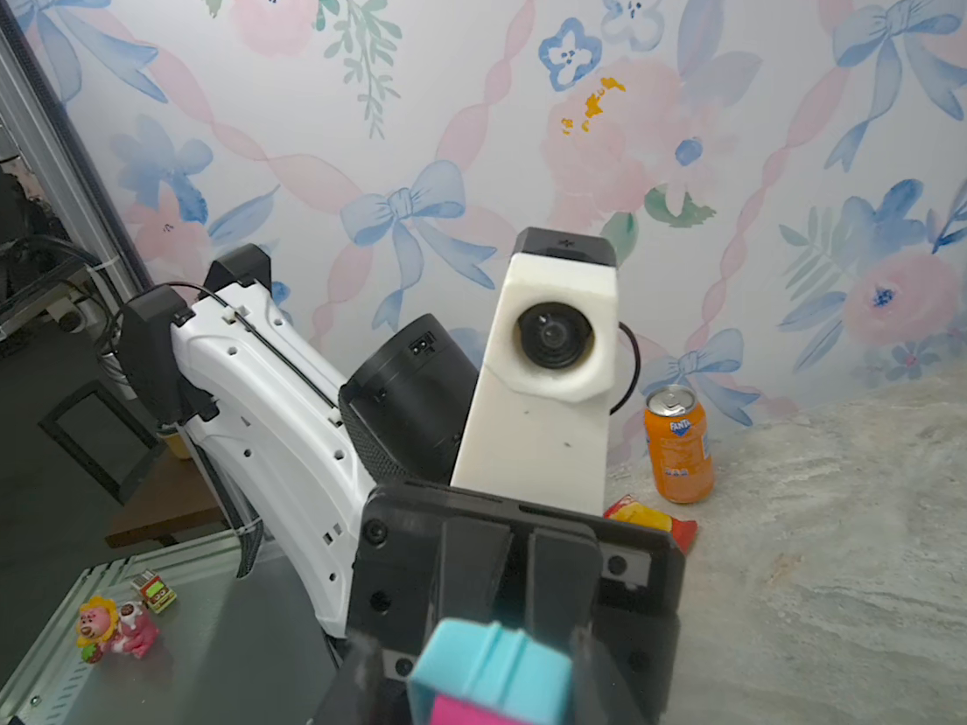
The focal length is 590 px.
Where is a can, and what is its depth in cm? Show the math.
Location: (677, 442)
Edges: (671, 387), (687, 504)
Span in the image = √((687 − 671)² + (504 − 387)²) = 118 px
True span ≈ 12.5 cm
Distance = focal length × true span ÷ span in the image = 590 × 12.5 ÷ 118 = 62.5 cm
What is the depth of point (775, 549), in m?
0.580
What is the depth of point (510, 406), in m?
0.181
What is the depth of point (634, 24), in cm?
59.4
